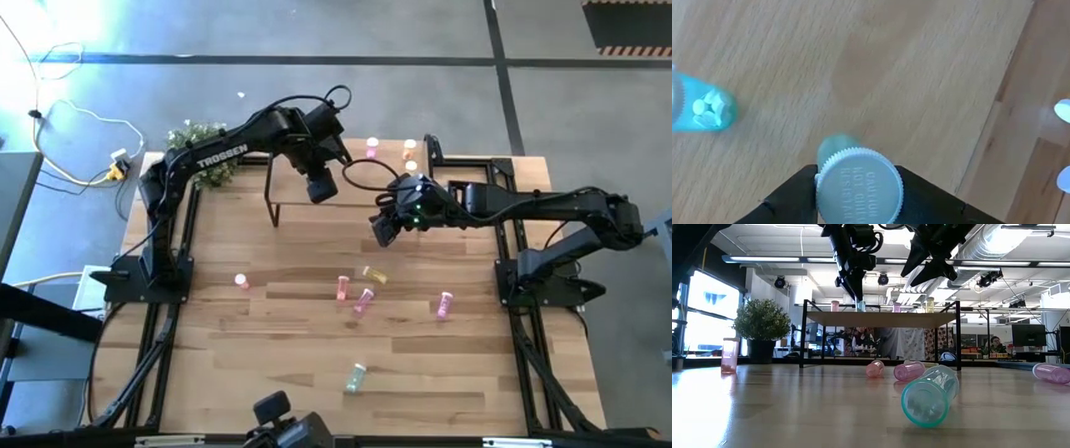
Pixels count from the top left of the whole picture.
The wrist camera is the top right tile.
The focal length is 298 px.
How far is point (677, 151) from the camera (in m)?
0.154
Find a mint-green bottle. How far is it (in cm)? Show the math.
Location: (856, 189)
Edge pixels: (817, 170), (898, 214)
Span in pixels = sqrt((898 - 817)**2 + (214 - 170)**2) = 92 px
Actual span ~ 2.8 cm
Distance = focal length * actual span / span in pixels = 298 * 2.8 / 92 = 9.1 cm
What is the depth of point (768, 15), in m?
0.151
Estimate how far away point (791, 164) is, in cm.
15.1
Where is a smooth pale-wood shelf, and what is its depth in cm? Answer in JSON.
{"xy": [839, 52], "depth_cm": 14.9}
